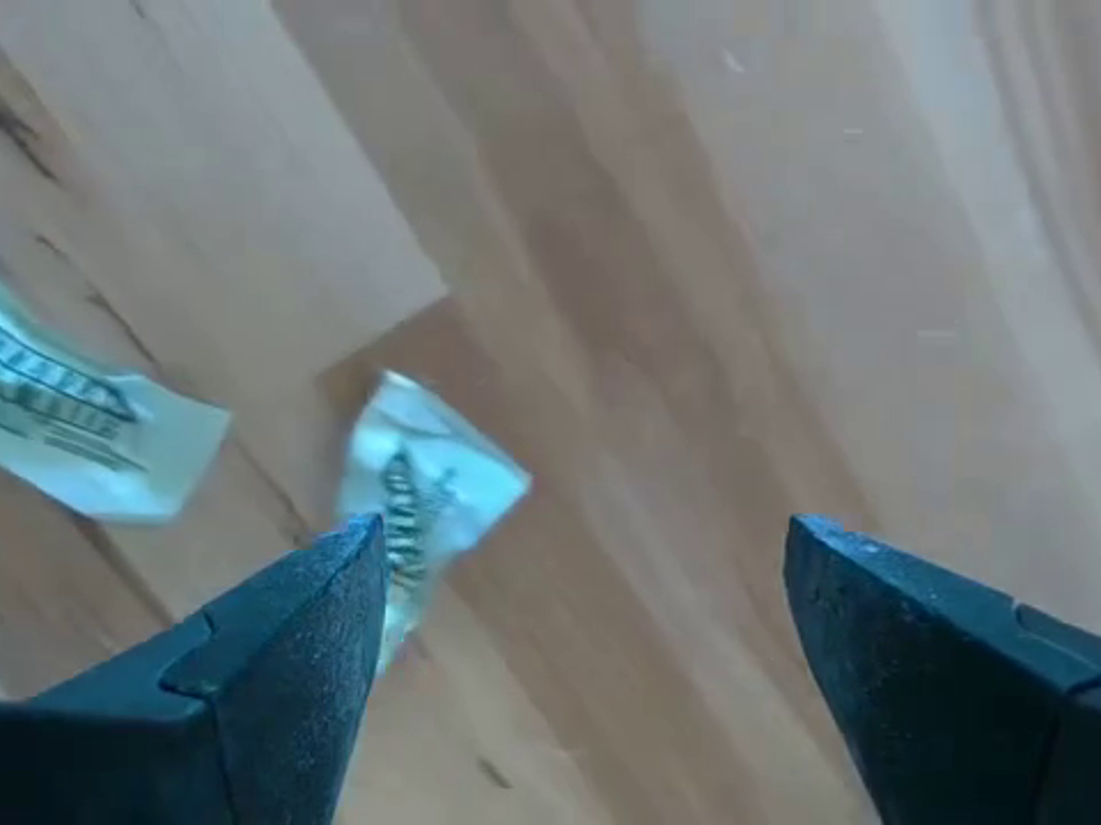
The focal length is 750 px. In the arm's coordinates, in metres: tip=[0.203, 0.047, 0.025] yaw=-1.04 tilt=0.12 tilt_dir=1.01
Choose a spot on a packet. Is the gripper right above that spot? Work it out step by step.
Packet: pixel (411, 514)
Spot straight below the gripper: (592, 459)
Offset right in the picture ≈ -0.035 m
Offset up in the picture ≈ -0.011 m
Picture right, in the arm's axes = (cos(yaw), sin(yaw)) = (cos(-1.04), sin(-1.04)) = (0.506, -0.862)
Picture up, in the arm's axes = (-sin(yaw), cos(yaw)) = (0.862, 0.506)
Move = offset right × picture right + offset up × picture up = -0.035 × (0.506, -0.862) + (-0.011) × (0.862, 0.506) = (-0.027, 0.025) m
Goal = tip + move = (0.203, 0.047) + (-0.027, 0.025) = (0.176, 0.072) m
Length of the move = √((-0.027)² + 0.025²) = 0.037 m
Lined up (within 0.02 m)? 0.037 ≥ 0.02, so no
